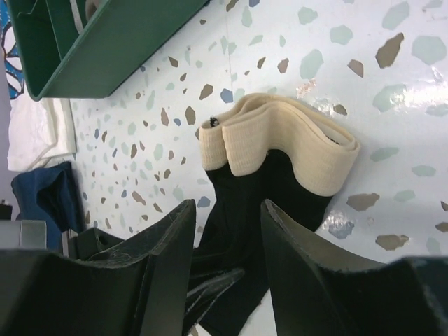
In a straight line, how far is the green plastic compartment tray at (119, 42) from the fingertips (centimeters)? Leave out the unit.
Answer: 20.2
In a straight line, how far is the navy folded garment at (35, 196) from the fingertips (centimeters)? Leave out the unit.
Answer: 39.9
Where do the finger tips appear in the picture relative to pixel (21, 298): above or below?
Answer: above
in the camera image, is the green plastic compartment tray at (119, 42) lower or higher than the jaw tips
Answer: higher
